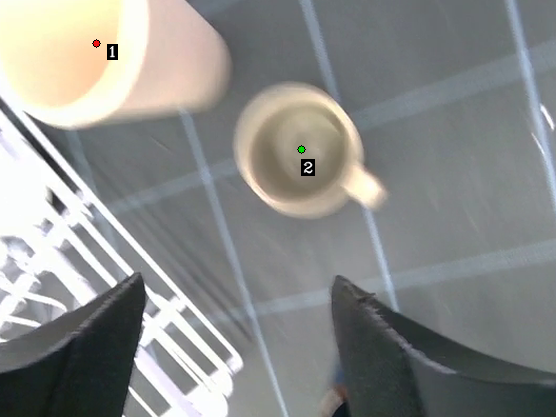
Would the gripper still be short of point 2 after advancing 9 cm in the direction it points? yes
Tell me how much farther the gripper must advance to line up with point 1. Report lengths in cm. 14.6
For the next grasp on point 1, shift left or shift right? left
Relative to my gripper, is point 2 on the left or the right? right
